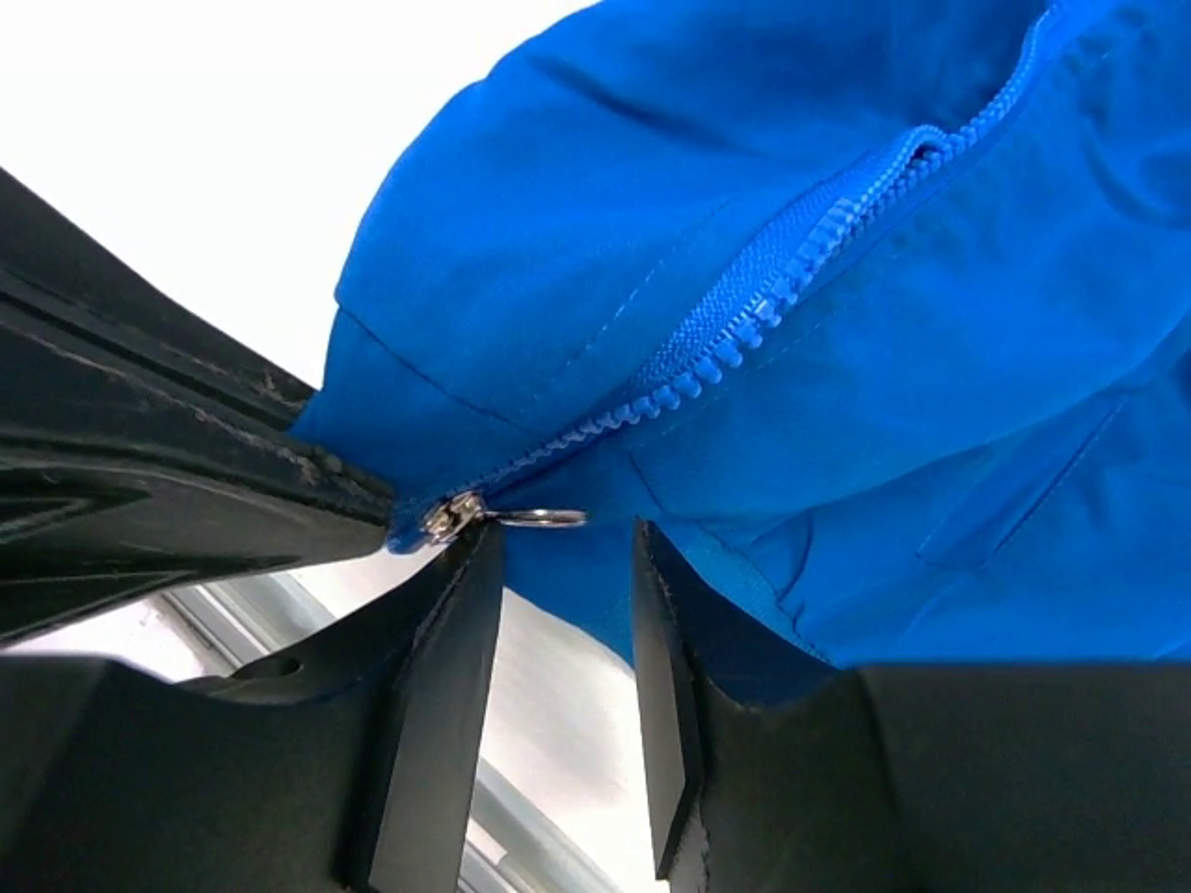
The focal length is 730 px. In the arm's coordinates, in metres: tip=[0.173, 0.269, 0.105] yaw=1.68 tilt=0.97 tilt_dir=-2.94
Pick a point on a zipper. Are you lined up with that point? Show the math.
Zipper: pixel (726, 326)
Spot straight below the gripper: (579, 536)
Error right in the image ≈ 0.031 m
Error up in the image ≈ 0.030 m
Image right, in the arm's axes = (cos(yaw), sin(yaw)) = (cos(1.68), sin(1.68)) = (-0.109, 0.994)
Image up, in the arm's axes = (-sin(yaw), cos(yaw)) = (-0.994, -0.109)
Move = error right × image right + error up × image up = 0.031 × (-0.109, 0.994) + 0.030 × (-0.994, -0.109) = (-0.033, 0.028) m
New position = tip + move = (0.173, 0.269) + (-0.033, 0.028) = (0.140, 0.297) m
Distance to move = √((-0.033)² + 0.028²) = 0.043 m
Lined up (within 0.02 m)? 0.043 ≥ 0.02, so no
